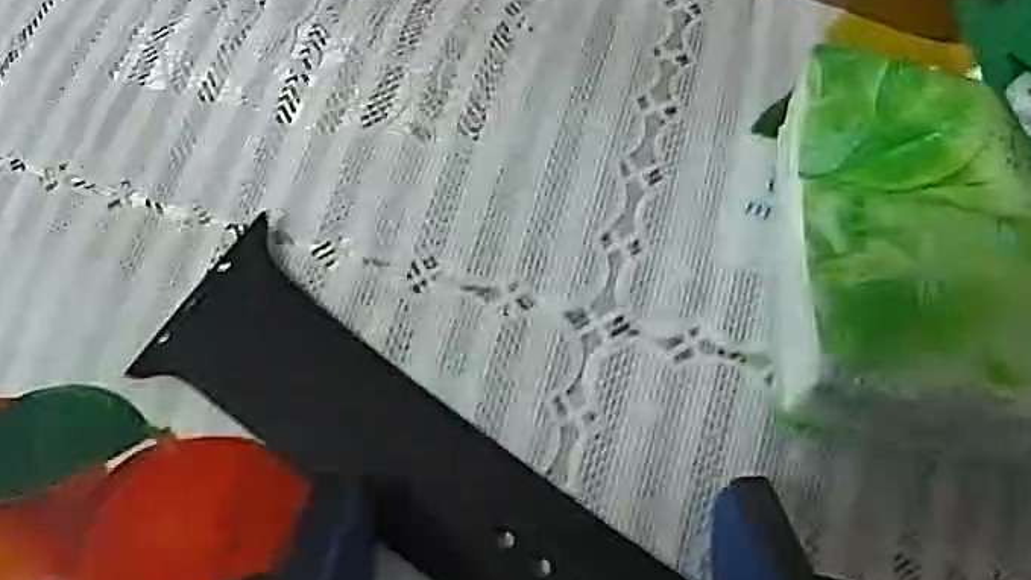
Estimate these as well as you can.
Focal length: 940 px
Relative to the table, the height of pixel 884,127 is 0.027 m.
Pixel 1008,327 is 0.027 m above the table.
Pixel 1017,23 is 0.043 m above the table.
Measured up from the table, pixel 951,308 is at 0.026 m.
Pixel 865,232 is 0.027 m above the table.
